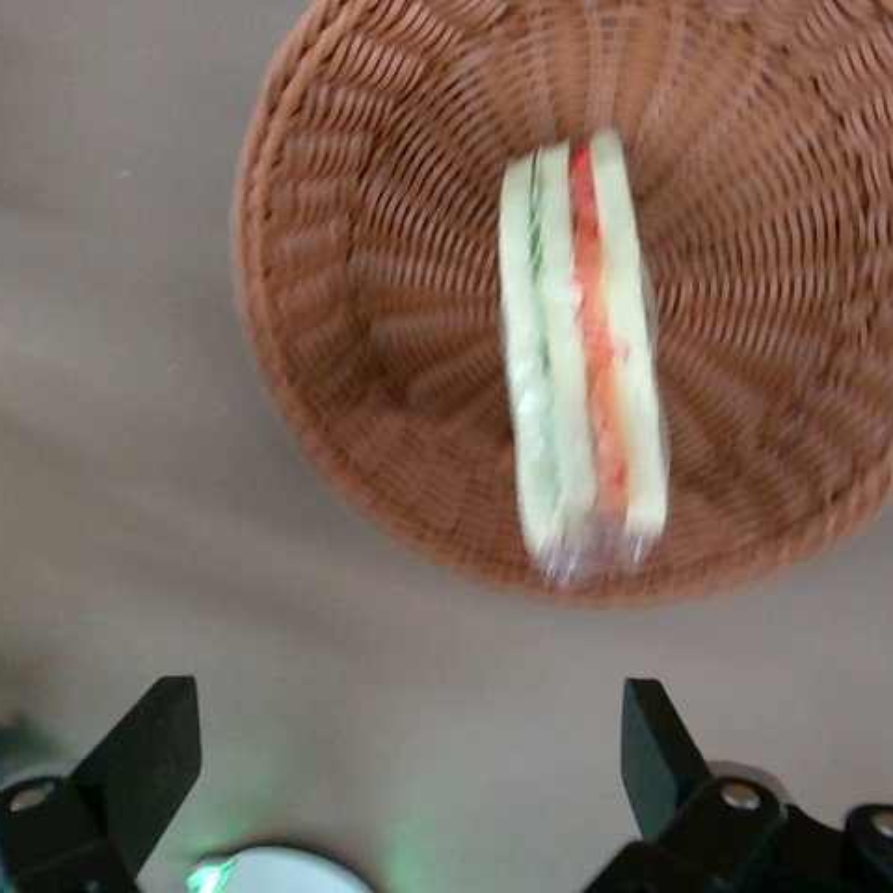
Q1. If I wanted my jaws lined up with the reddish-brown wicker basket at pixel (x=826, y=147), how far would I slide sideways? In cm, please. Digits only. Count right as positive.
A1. 15.3

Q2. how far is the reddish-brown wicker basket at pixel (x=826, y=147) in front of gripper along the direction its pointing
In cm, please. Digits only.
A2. 14.4

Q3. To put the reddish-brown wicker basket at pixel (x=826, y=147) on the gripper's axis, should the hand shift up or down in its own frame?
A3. up

